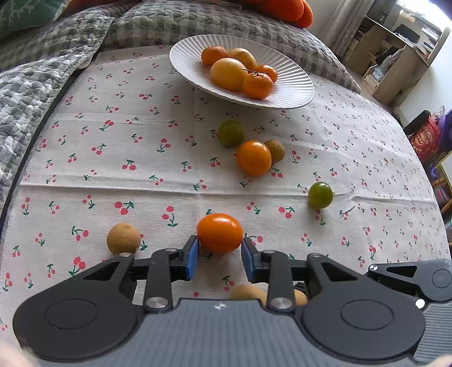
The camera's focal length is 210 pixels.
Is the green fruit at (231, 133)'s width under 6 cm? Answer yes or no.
yes
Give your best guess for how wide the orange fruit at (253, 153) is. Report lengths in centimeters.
3.4 cm
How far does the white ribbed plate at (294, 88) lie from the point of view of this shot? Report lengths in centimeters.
26.5 cm
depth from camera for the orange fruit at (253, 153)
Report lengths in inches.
7.6 in
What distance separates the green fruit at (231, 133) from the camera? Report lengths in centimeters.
20.8 cm
